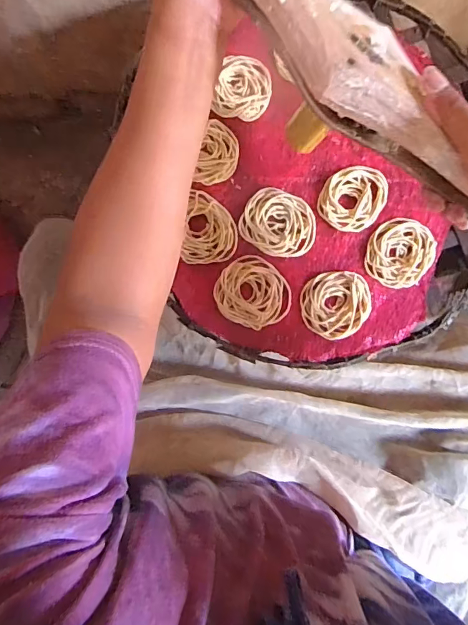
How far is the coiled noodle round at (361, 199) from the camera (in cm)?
46.8
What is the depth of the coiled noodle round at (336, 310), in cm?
45.7
